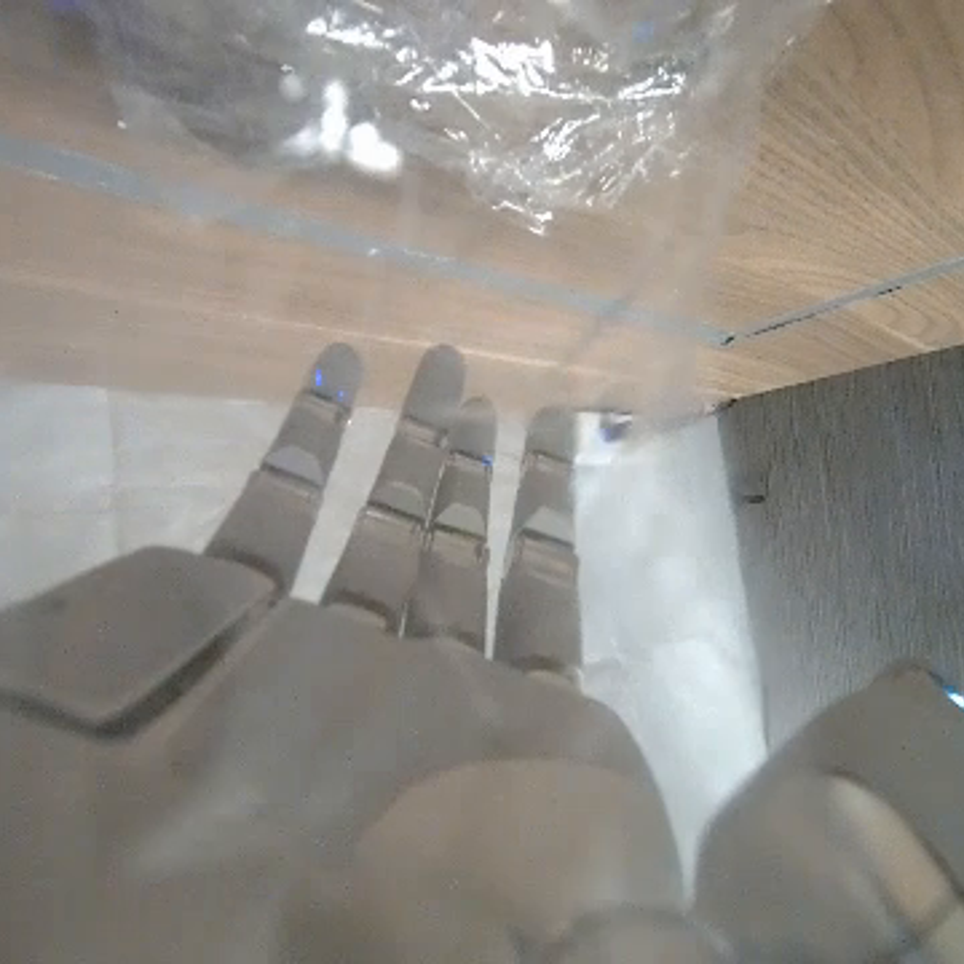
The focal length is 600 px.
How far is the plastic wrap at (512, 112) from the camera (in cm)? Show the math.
True size ≈ 17.1 cm
Opposite edges: (127, 112), (721, 112)
Size in pixels = 721 − 127 = 594 px
Distance = focal length × true size / size in pixels = 600 × 17.1 / 594 = 17.3 cm
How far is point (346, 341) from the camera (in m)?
0.36
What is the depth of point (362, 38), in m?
0.14
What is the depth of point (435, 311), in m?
0.33
